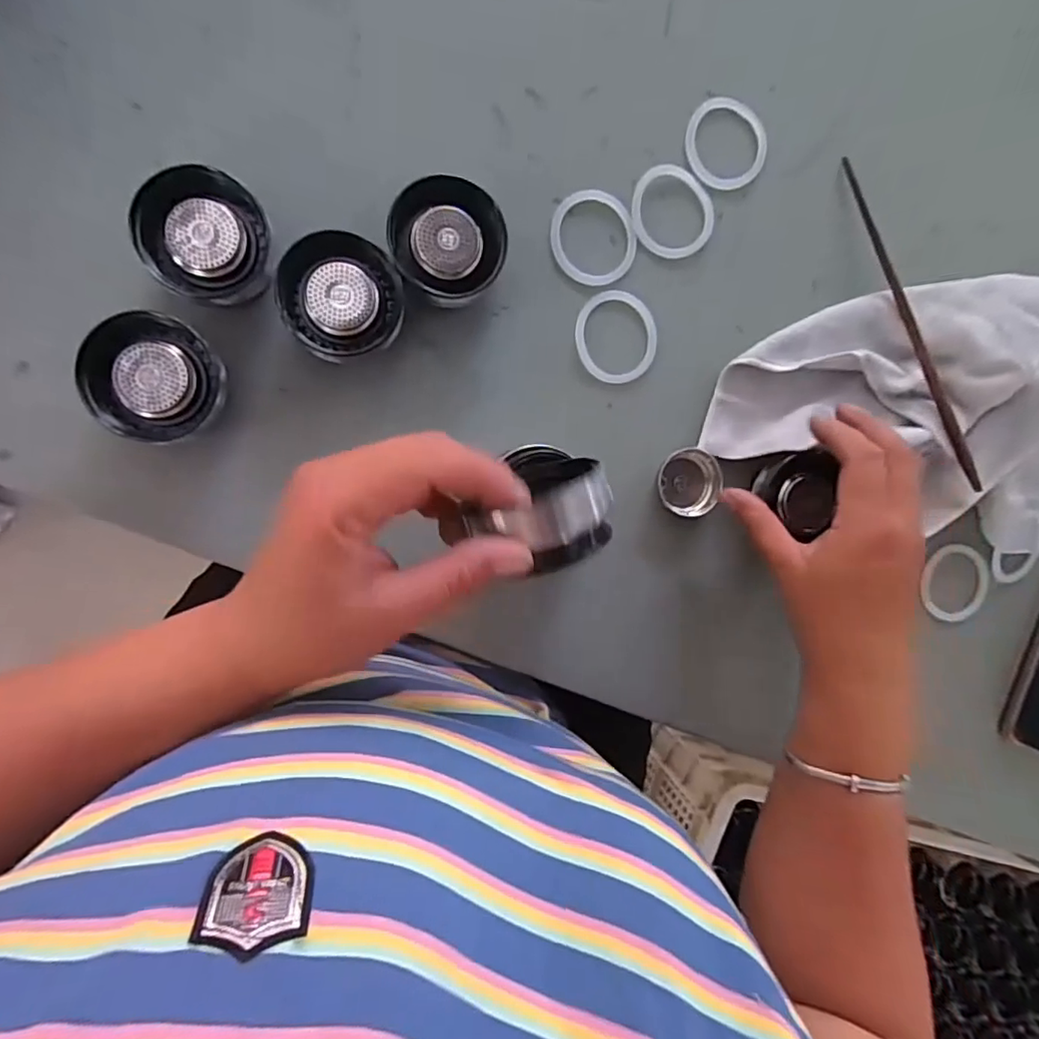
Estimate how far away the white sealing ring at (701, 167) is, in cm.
38.8
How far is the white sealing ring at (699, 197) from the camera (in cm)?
38.3
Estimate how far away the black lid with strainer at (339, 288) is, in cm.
33.3
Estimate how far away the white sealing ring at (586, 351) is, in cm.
38.0
